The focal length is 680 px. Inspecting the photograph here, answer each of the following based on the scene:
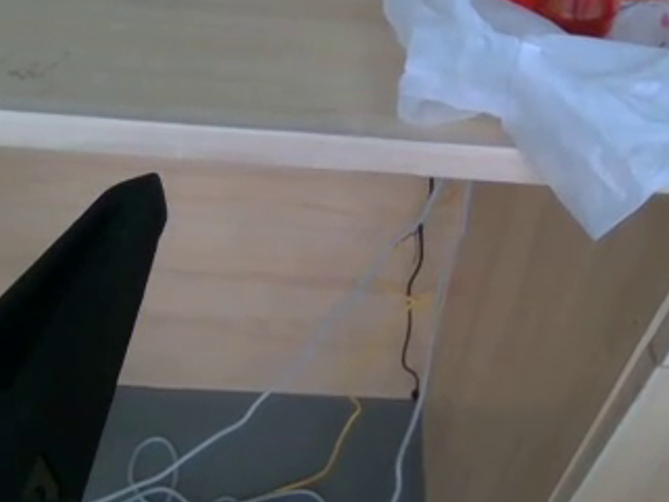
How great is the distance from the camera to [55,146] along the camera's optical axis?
0.970 feet

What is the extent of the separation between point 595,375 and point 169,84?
34.3 cm

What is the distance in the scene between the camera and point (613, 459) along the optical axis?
0.470 metres

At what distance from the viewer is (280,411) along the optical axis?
1.197 metres

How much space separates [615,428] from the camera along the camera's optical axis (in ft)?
1.460

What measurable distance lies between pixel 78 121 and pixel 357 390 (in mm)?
983

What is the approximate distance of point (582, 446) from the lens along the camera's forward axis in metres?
0.492

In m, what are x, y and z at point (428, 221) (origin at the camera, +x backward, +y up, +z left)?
(-0.900, 0.037, -0.128)

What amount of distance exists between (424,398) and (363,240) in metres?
0.338

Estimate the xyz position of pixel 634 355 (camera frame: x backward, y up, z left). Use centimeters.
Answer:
(-41.6, -6.5, -18.8)

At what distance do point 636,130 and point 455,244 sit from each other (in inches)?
26.62

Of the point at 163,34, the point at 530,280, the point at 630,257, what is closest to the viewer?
the point at 163,34

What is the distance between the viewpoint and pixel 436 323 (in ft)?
3.405

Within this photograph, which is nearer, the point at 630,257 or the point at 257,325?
the point at 630,257

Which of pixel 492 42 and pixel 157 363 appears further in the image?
pixel 157 363

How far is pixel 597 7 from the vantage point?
0.324m

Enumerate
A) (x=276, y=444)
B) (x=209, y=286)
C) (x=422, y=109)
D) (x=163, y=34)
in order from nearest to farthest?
(x=422, y=109), (x=163, y=34), (x=209, y=286), (x=276, y=444)

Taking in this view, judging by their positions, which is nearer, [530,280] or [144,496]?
[530,280]

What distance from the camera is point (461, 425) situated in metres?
0.878

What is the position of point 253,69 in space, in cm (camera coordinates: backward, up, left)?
(-32.0, 8.4, 3.6)

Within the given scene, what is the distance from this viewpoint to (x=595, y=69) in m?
0.265

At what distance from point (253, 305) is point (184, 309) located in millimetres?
107

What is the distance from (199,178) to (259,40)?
58.0 centimetres
